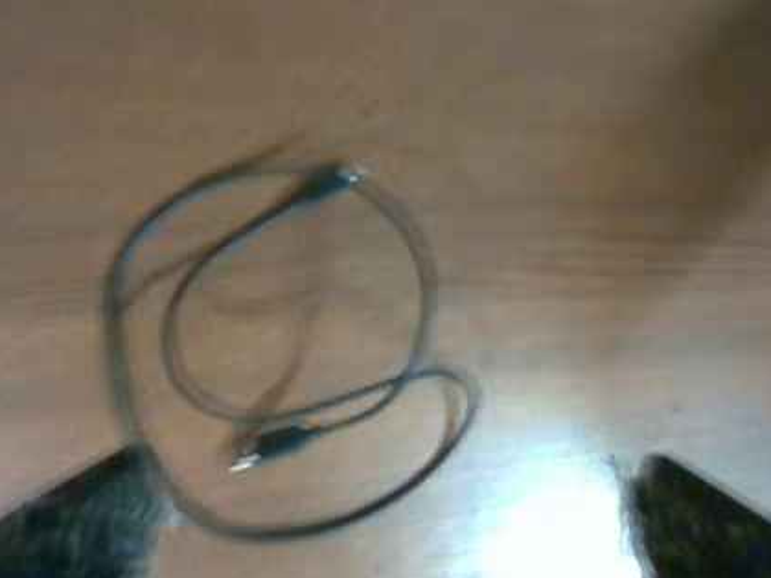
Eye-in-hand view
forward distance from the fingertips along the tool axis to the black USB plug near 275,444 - 168 millimetres
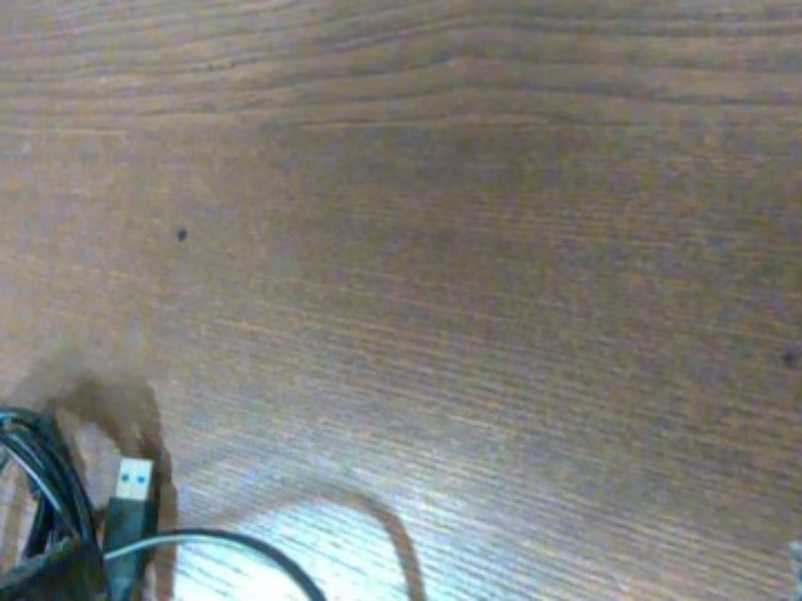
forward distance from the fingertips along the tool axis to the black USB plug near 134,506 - 115 millimetres
